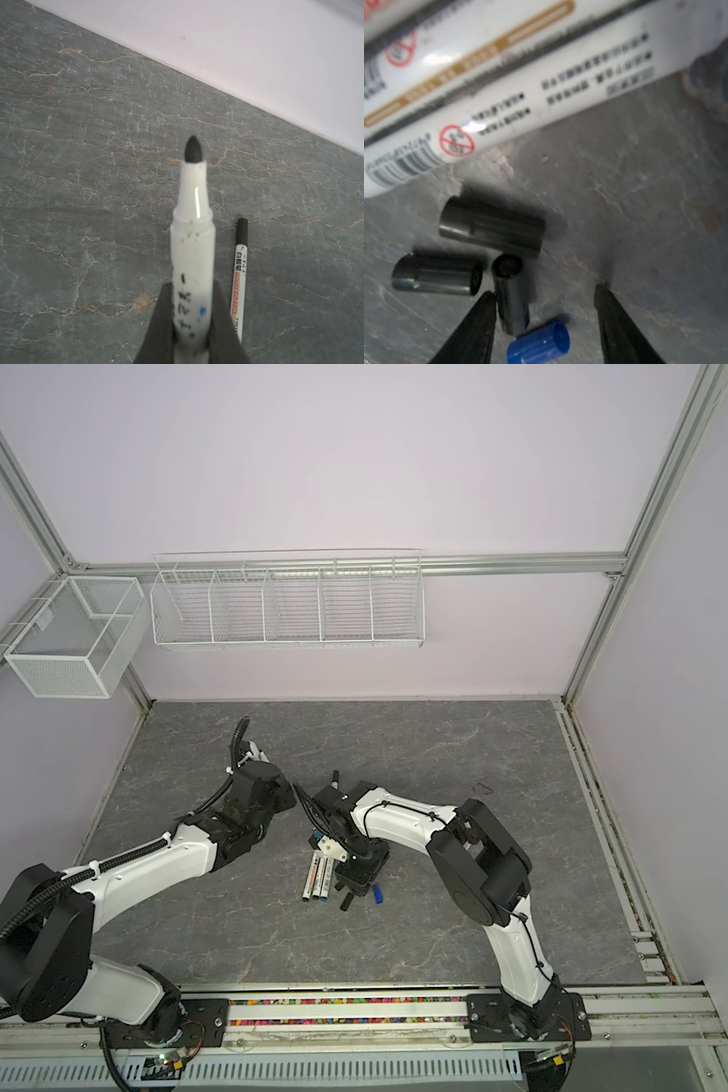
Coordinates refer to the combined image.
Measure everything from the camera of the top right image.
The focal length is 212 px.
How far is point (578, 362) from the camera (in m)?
0.125
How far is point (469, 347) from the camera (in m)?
0.064
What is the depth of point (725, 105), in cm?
5.5
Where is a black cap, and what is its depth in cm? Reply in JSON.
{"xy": [510, 294], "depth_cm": 8.6}
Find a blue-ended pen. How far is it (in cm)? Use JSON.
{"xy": [502, 108], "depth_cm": 4.9}
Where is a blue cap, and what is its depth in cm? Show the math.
Position in the image: (538, 347)
Opposite edges: (507, 360), (568, 334)
Apparent size = √((568 - 507)² + (360 - 334)²) = 66 px
Actual size ≈ 3.3 cm
Distance from the camera = focal length × actual size / apparent size = 212 × 3.3 / 66 = 10.6 cm
